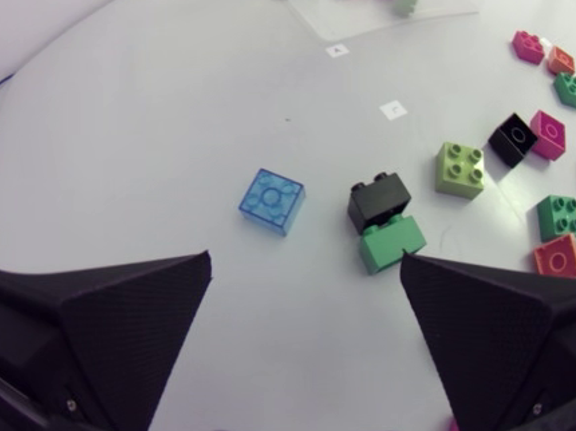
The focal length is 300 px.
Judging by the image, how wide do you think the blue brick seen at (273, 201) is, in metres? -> ~0.034 metres.
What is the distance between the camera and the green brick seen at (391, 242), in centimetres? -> ~15.8 centimetres.
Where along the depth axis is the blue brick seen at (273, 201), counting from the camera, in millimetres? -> ~186 millimetres.
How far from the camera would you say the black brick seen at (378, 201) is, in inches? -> ~6.6 inches.
